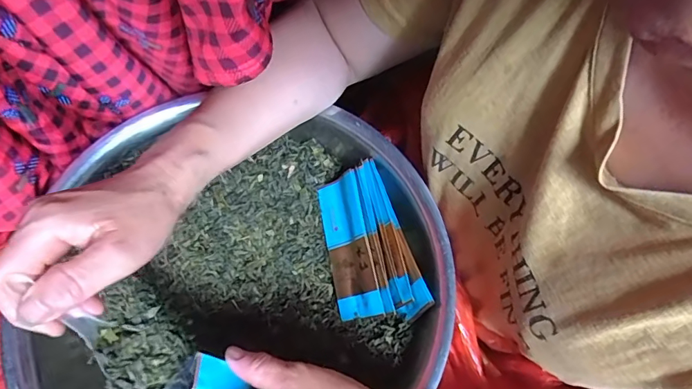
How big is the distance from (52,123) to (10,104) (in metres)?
0.039

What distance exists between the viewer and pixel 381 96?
1.703 ft

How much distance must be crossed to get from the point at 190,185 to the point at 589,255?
0.253 m

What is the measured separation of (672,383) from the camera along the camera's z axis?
0.760ft

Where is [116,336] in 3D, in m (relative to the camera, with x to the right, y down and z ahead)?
(-0.139, 0.086, 0.277)

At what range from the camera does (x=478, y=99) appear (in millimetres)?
302

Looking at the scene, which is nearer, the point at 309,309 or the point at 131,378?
the point at 131,378

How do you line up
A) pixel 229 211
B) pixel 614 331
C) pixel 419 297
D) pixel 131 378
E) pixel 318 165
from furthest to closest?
pixel 318 165
pixel 229 211
pixel 419 297
pixel 131 378
pixel 614 331

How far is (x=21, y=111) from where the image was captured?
356 mm

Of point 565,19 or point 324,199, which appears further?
point 324,199

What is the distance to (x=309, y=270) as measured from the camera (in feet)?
1.420

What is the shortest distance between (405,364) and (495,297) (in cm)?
9.3

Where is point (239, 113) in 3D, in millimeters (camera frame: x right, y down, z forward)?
(-78, -59, 335)

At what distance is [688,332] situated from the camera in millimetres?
220

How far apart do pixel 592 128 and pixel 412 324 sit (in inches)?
8.19

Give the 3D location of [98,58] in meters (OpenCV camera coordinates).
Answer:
(-0.181, -0.099, 0.335)

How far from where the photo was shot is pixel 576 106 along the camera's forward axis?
254mm

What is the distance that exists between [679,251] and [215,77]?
0.303 m

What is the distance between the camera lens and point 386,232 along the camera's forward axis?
0.390m

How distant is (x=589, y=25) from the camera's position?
24.2 cm

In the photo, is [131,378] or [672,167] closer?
[672,167]

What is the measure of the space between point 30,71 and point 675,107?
41.0 cm

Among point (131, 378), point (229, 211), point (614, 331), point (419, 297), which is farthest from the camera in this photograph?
point (229, 211)
